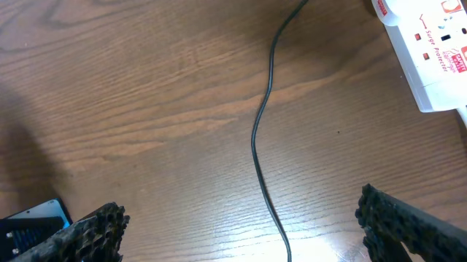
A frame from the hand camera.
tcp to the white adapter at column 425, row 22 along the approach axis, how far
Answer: 19.5 centimeters
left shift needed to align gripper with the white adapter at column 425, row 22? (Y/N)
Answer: N
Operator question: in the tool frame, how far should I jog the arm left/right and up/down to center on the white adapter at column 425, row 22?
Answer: 19.9 centimeters right, 7.1 centimeters up
